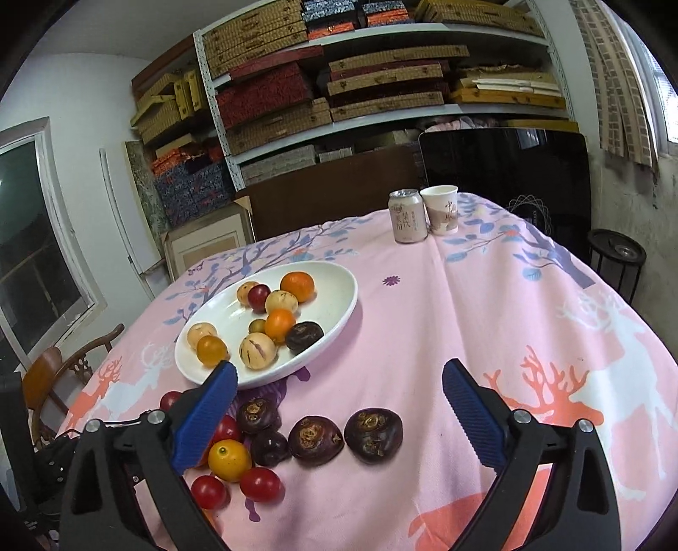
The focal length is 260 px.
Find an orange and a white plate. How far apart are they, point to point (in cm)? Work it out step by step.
Orange: pixel (300, 284), depth ~ 34.2 cm
White plate: pixel (333, 304), depth ~ 33.2 cm
Gap in the image plane ~ 5.1 cm
Depth gap = 34.2 - 33.2 = 1.0 cm
Straight-line distance = sqrt(gap in the image plane**2 + depth gap**2) = sqrt(5.1**2 + 1.0**2) = 5.2 cm
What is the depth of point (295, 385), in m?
0.243
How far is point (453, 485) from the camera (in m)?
0.119
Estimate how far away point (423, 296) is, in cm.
31.6
